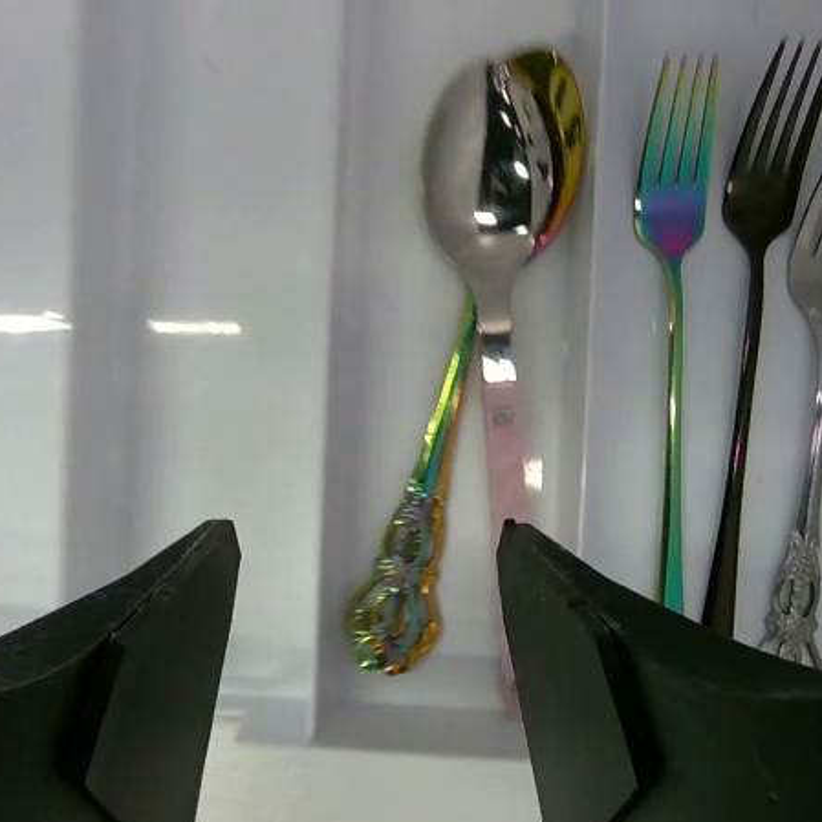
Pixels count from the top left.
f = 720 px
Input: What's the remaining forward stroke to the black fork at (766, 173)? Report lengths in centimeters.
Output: 14.0 centimeters.
